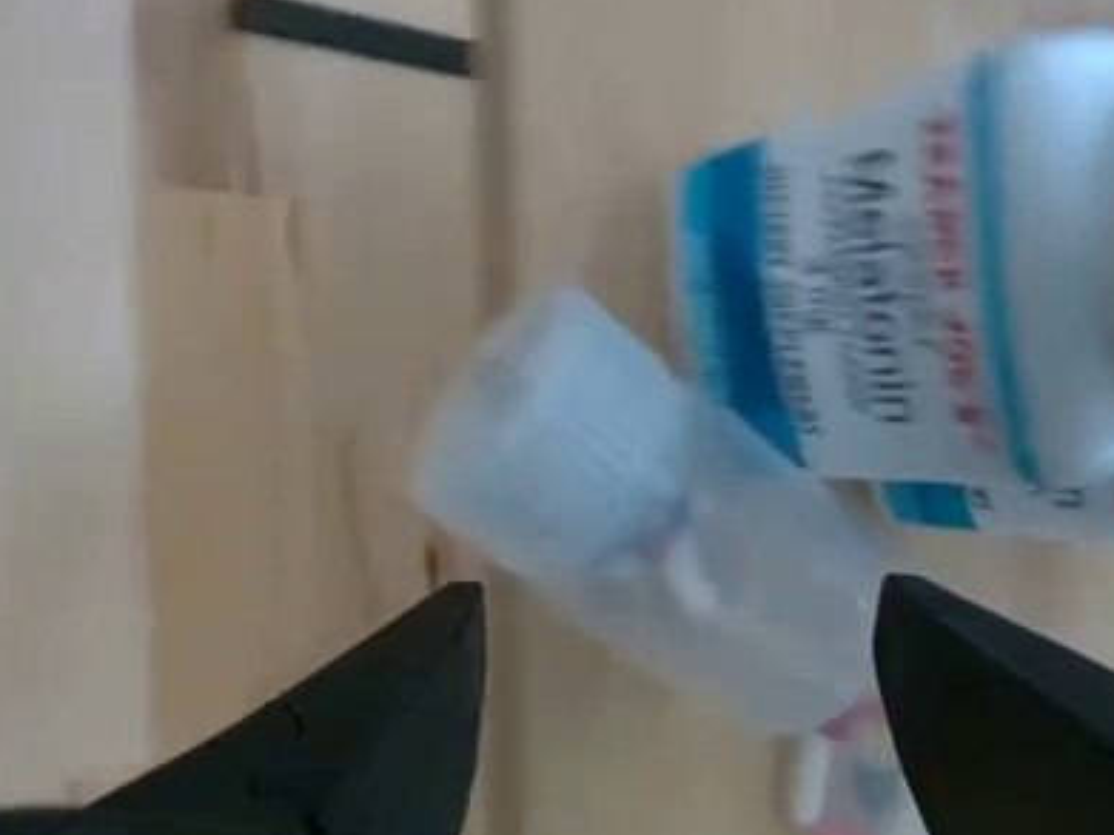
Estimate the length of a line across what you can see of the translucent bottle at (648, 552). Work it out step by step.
Actual size ≈ 3.6 cm
Endpoints: (589, 631), (745, 423)
Apparent size = √((745 − 589)² + (631 − 423)²) = 260 px
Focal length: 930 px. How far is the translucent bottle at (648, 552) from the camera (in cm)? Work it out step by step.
Distance = focal length × actual size ÷ apparent size = 930 × 3.6 ÷ 260 = 12.9 cm
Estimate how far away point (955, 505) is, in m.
0.15
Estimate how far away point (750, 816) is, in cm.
15.6
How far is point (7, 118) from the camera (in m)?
0.21
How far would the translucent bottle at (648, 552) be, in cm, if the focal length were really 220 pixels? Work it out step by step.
Distance = focal length × actual size ÷ apparent size = 220 × 3.6 ÷ 260 = 3.0 cm
